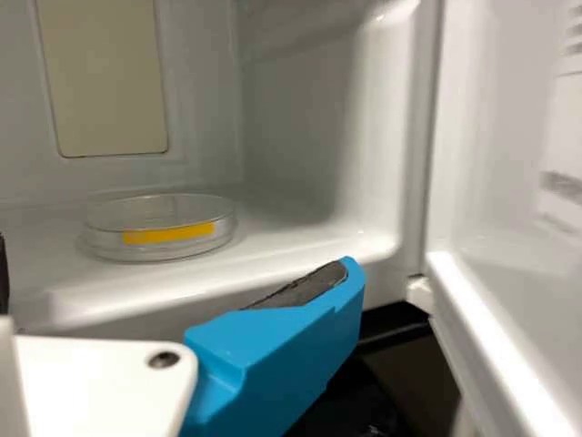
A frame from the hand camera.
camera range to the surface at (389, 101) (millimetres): 221
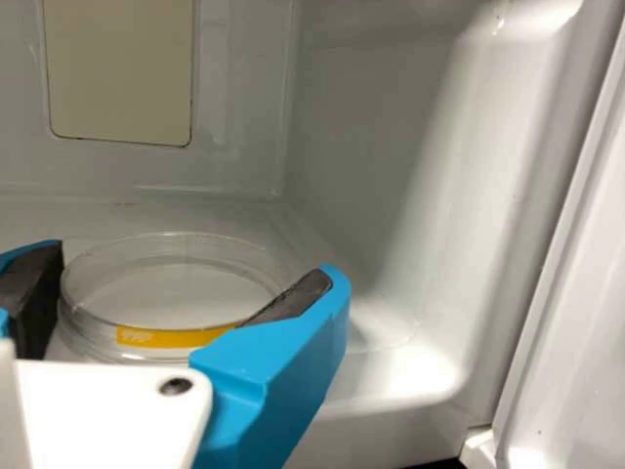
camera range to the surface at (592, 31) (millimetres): 124
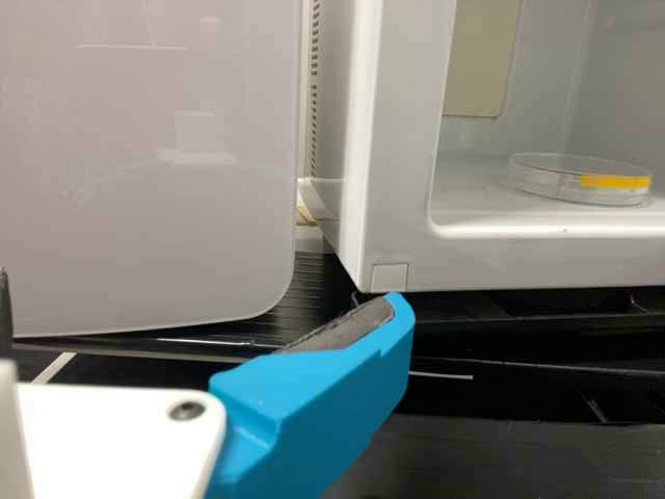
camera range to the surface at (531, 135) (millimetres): 497
